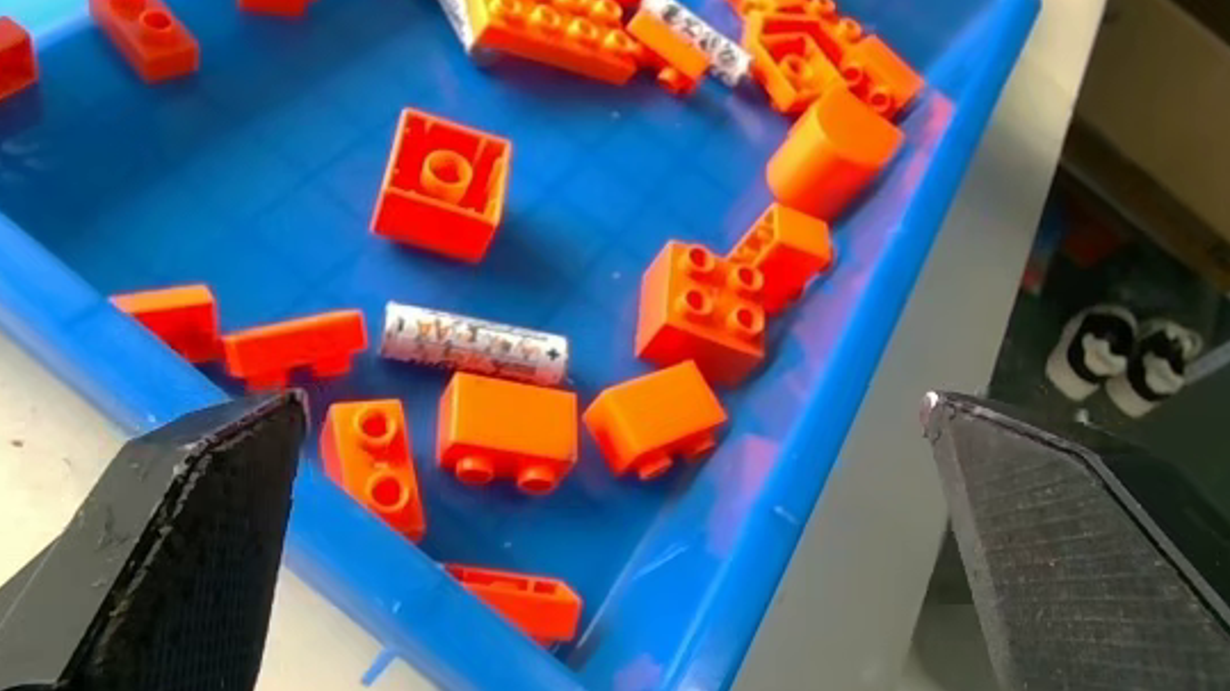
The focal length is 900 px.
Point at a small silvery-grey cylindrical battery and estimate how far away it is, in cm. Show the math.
Location: (423, 336)
Opposite edges: (384, 329), (568, 365)
Size in pixels = √((568 - 384)² + (365 - 329)²) = 187 px
Physical size ≈ 4.5 cm
Distance from the camera = focal length × physical size / size in pixels = 900 × 4.5 / 187 = 21.7 cm
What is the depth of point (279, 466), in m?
0.09
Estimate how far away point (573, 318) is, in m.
0.25
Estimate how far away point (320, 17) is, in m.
0.28
